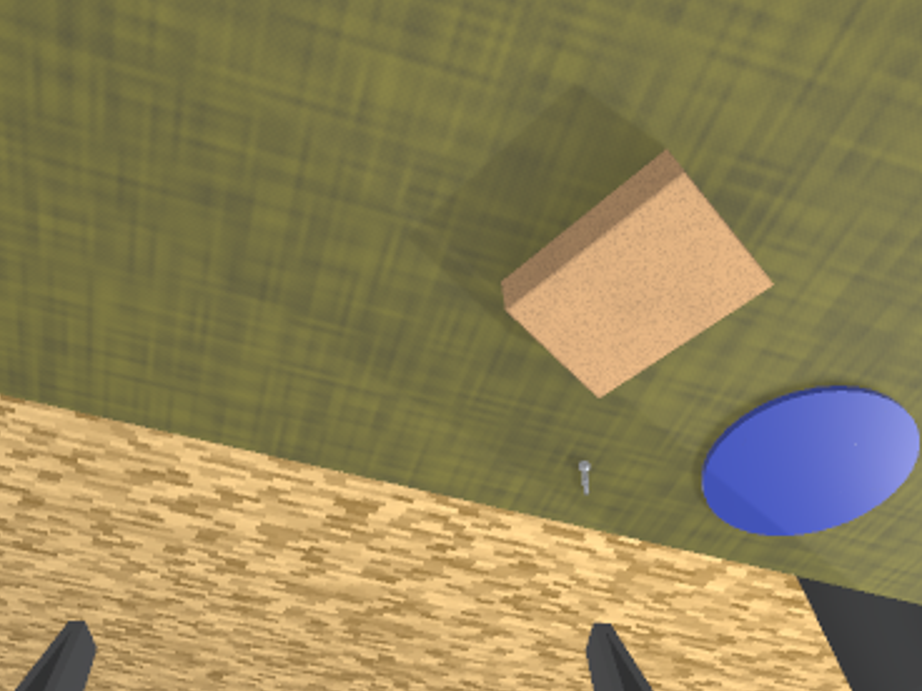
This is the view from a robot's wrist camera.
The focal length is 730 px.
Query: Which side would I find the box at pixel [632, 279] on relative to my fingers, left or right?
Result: Easy: right.
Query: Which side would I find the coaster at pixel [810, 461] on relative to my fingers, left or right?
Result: Easy: right.
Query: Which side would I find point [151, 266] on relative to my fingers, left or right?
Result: Easy: left.
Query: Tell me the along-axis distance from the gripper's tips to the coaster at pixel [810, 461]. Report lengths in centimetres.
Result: Roughly 19.0 centimetres.
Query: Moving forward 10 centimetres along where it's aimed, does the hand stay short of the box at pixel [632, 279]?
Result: yes
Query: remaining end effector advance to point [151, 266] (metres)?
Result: Point [151, 266] is 0.208 metres ahead.
